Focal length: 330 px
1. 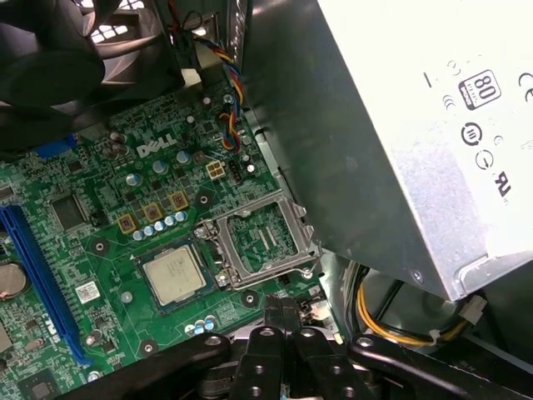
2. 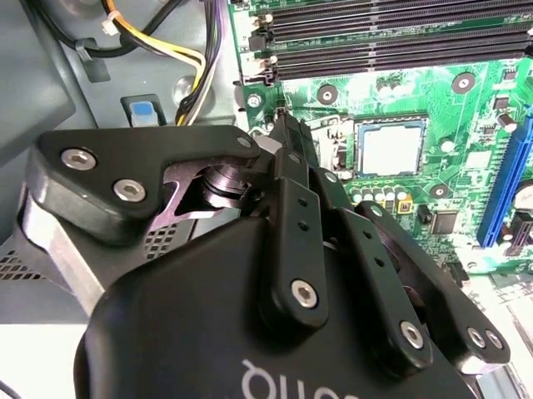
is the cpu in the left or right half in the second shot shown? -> right
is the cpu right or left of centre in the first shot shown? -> left
